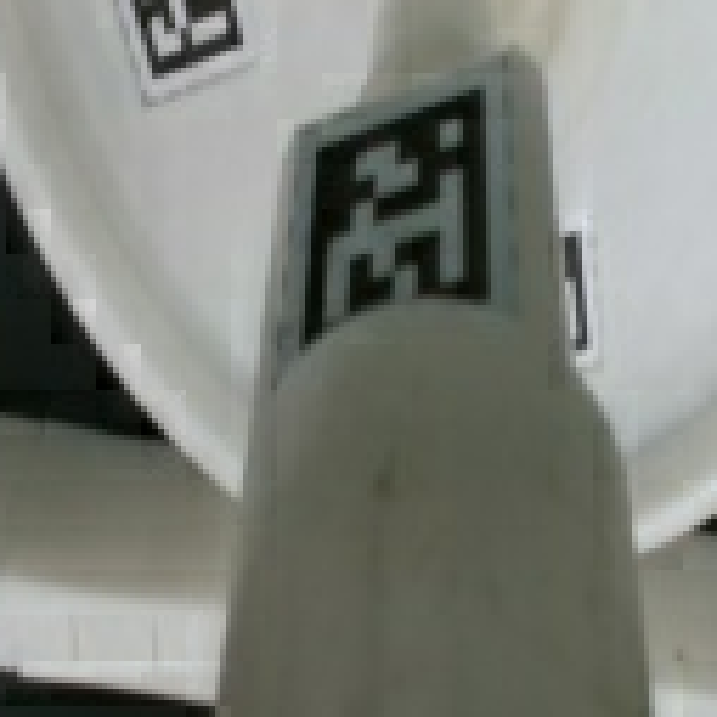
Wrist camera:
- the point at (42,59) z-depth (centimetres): 18.3
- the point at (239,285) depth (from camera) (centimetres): 20.7
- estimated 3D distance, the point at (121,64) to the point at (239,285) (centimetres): 3.9
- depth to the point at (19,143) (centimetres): 18.3
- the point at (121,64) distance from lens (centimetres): 18.7
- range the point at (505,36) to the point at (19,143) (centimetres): 9.8
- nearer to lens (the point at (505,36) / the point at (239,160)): point at (505,36)
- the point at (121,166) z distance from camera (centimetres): 19.6
